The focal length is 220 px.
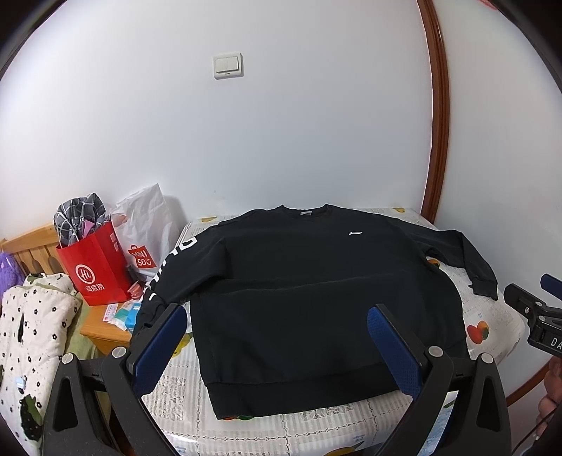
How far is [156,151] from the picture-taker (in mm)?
595

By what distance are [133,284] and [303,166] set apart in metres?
0.724

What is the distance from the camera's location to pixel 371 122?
61.7cm

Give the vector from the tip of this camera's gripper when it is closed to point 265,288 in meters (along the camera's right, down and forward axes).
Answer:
(-0.024, 0.058, 0.298)

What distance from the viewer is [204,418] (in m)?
0.214

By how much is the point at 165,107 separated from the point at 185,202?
34.4 centimetres

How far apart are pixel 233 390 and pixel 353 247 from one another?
0.449 m

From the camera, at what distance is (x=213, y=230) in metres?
0.616

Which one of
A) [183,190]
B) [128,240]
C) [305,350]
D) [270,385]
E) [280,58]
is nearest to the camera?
[270,385]

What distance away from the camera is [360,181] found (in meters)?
0.728

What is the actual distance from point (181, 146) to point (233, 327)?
580 millimetres

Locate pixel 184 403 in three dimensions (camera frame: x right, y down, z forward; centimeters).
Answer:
(-13.8, 23.6, 23.0)

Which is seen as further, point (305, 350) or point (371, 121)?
point (371, 121)

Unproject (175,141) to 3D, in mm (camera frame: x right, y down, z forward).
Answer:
(-332, -330, 590)

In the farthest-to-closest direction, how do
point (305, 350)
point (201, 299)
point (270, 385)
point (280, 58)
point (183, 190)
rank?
point (183, 190), point (280, 58), point (201, 299), point (305, 350), point (270, 385)

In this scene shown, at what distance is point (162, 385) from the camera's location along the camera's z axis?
9.82 inches

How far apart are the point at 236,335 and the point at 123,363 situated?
0.291 m

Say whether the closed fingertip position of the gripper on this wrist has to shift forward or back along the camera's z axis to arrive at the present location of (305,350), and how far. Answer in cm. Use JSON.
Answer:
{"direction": "forward", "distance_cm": 16.6}

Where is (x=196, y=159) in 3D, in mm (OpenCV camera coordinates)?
(-265, -272, 632)

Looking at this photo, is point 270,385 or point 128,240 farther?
point 128,240

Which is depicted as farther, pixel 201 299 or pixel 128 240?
pixel 128 240

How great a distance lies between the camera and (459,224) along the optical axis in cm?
62.7

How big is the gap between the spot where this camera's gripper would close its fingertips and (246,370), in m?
0.209

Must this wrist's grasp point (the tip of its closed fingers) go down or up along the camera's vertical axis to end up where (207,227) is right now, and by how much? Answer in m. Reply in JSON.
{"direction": "up", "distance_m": 0.083}

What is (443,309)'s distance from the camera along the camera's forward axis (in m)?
0.316

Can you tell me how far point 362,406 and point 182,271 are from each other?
462 millimetres

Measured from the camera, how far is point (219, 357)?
0.280m
